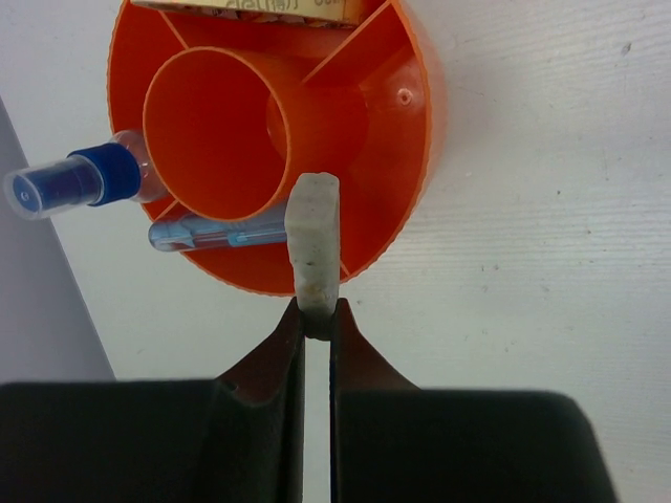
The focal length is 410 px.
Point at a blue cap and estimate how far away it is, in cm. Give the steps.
Pixel: (117, 167)
Opposite edges: (99, 145), (114, 200)
Apparent size = √((114 - 99)² + (200 - 145)²) = 57 px
Actual size ≈ 2.1 cm
Distance from the camera = focal length · actual size / apparent size = 410 · 2.1 / 57 = 15.1 cm
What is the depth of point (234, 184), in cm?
17.6
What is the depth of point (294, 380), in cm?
7.6
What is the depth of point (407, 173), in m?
0.211
